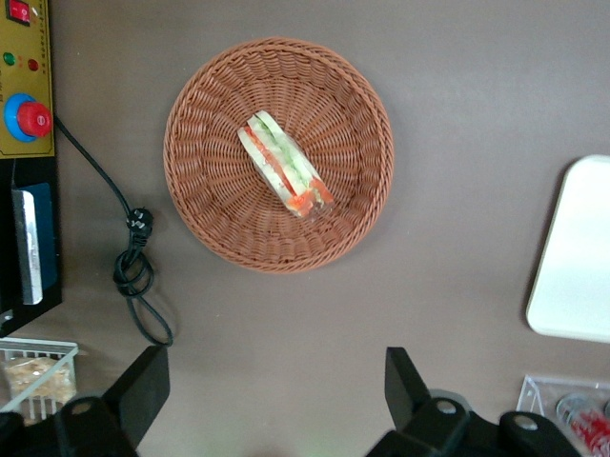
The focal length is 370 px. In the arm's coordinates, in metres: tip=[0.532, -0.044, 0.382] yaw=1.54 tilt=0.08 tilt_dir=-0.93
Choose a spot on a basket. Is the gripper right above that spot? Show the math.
Basket: at (209, 229)
Going straight down, the gripper lands at: (312, 216)
Offset right in the image ≈ -0.141 m
Offset up in the image ≈ -0.014 m
Image right, in the arm's axes = (cos(yaw), sin(yaw)) = (cos(1.54), sin(1.54)) = (0.031, 1.000)
Image up, in the arm's axes = (-sin(yaw), cos(yaw)) = (-1.000, 0.031)
Move = offset right × image right + offset up × image up = -0.141 × (0.031, 1.000) + (-0.014) × (-1.000, 0.031) = (0.010, -0.141) m
Target = tip + move = (0.532, -0.044) + (0.010, -0.141) = (0.542, -0.185) m
Length of the move = √(0.010² + (-0.141)²) = 0.141 m
Lined up (within 0.02 m)? 0.141 ≥ 0.02, so no
